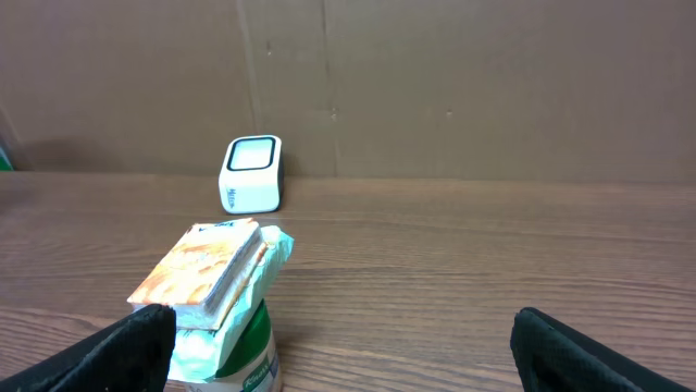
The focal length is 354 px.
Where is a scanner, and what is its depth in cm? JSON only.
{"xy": [253, 172], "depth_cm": 53.1}
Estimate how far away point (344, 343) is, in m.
0.312
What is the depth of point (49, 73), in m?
0.709
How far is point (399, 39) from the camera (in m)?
0.534
